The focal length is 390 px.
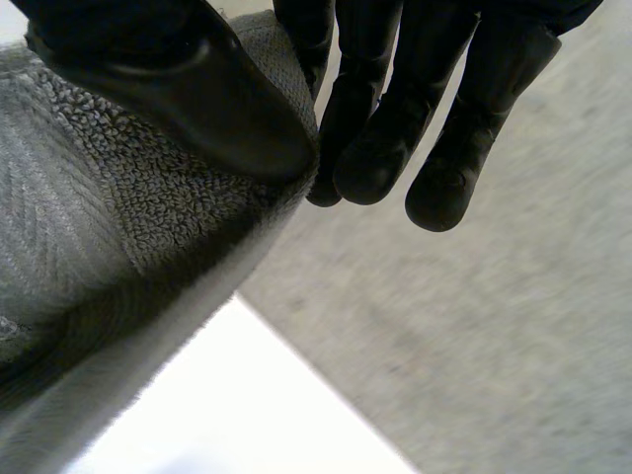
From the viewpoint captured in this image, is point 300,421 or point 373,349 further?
point 373,349

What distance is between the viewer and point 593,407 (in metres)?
0.563

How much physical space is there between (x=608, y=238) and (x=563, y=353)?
18.0 cm

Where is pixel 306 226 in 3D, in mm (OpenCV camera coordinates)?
(-11, -13, 708)

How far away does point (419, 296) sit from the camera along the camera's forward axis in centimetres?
64.4

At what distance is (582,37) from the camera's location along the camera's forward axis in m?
0.546

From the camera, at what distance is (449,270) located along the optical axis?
62.6 cm

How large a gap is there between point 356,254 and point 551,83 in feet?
1.284

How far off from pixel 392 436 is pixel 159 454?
0.421m

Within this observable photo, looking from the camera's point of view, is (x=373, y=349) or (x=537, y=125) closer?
(x=537, y=125)

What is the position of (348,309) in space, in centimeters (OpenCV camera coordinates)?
(6.3, 13.4, 68.7)

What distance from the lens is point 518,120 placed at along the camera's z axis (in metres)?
0.583

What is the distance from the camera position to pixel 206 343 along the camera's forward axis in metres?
0.574

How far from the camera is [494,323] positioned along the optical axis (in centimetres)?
60.6

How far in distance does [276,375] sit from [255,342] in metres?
0.070

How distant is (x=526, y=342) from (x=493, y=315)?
0.200 ft

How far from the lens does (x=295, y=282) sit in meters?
0.719

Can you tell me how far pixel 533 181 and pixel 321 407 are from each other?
48.1 cm

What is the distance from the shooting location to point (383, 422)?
2.200 ft

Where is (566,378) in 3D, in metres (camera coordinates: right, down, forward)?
(0.379, 0.216, 0.575)
